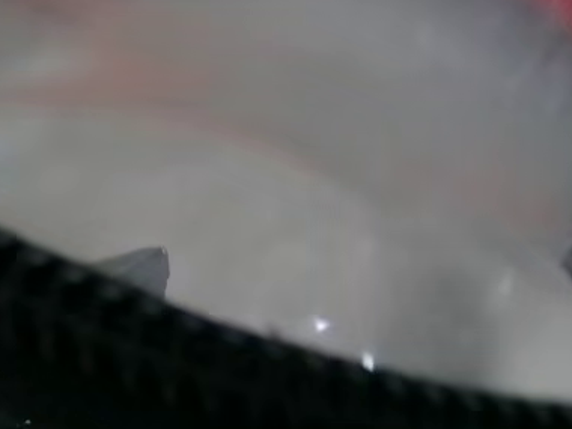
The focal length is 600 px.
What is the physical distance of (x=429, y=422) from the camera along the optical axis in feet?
0.175

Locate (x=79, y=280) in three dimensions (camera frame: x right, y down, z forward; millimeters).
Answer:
(-19, 6, 55)

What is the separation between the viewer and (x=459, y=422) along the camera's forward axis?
0.177 ft

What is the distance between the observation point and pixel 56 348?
58 mm

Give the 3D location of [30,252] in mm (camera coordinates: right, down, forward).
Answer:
(-23, 3, 54)

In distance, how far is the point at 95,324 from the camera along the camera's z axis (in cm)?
5.6

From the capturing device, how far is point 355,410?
0.052 metres

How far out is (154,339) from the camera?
0.054 m

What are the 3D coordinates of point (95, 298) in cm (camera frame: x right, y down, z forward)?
(-1.7, 0.8, 5.5)

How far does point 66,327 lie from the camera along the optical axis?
0.187ft

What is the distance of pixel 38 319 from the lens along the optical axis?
5.7 centimetres

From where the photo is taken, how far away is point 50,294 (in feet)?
0.186
